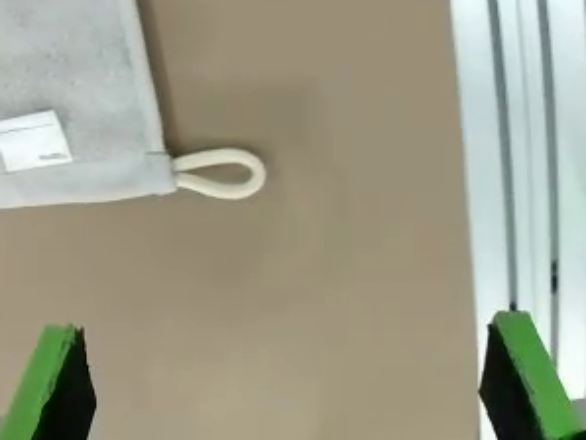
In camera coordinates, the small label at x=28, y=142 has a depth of 11 inches.
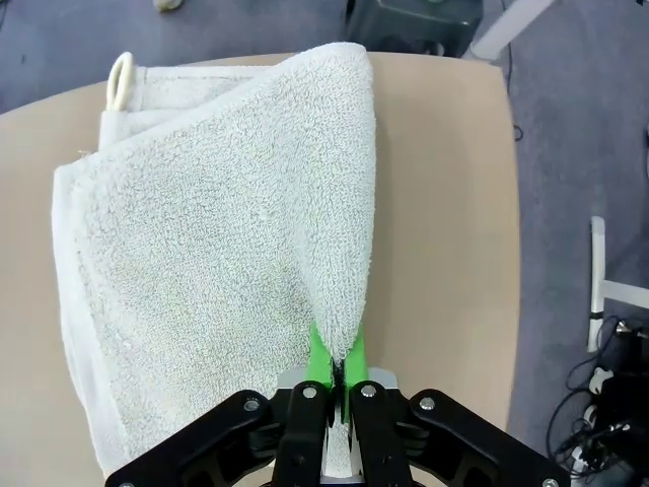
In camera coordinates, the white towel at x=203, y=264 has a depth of 6 inches.
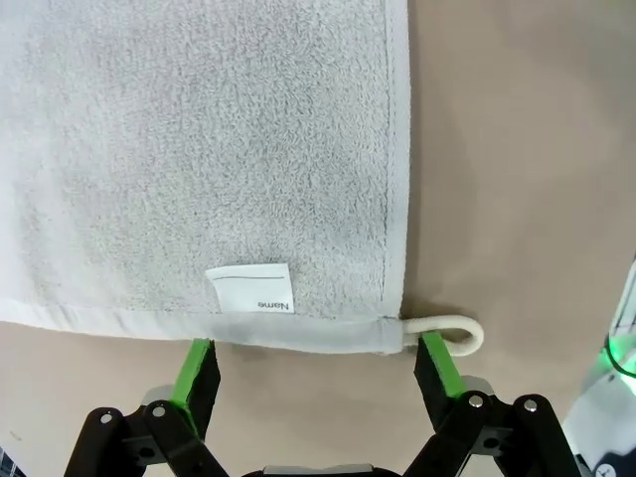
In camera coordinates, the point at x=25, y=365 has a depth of 7 inches.
